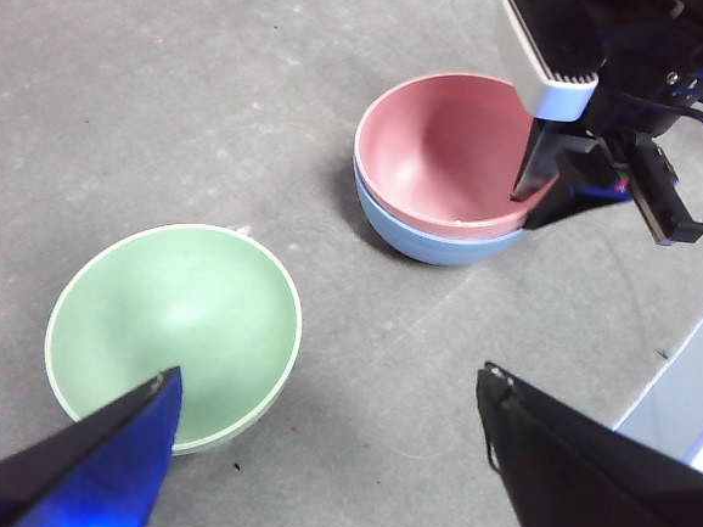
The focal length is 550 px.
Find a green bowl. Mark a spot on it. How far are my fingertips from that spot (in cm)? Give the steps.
Where the fingertips would meet: pixel (331, 382), depth: about 13.3 cm
Green bowl: pixel (193, 297), depth: about 40.1 cm
Ahead = object depth - fingertip depth = 40.1 - 13.3 = 26.8 cm
Right of the fingertips: about -10.0 cm
Down from the fingertips: about -0.8 cm
Straight-line distance = sqrt(ahead^2 + right^2 + down^2) = sqrt(26.8^2 + (-10.0)^2 + (-0.8)^2) = 28.6 cm
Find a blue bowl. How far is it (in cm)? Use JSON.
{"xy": [423, 246], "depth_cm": 39.4}
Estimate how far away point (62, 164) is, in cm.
49.1
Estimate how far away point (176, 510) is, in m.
0.347
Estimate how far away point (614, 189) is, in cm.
29.4
